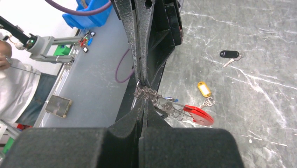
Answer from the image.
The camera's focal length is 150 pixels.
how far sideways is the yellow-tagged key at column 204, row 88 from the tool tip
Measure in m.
Right 0.150 metres
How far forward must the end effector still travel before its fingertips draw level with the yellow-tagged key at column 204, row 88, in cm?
17.2 centimetres
